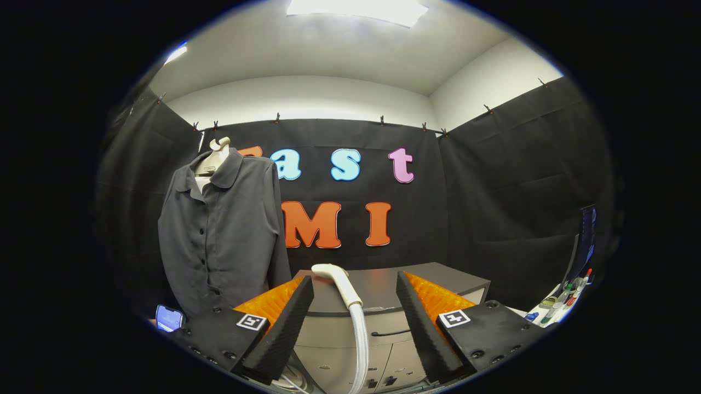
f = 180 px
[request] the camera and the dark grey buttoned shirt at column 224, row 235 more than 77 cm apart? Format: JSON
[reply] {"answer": false}
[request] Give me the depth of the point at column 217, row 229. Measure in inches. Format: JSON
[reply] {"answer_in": 14.8}
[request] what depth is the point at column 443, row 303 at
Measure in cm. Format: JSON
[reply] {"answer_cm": 9.0}
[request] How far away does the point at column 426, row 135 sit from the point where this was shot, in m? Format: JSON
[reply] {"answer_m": 1.429}
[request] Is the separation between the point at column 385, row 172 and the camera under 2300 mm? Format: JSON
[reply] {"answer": true}
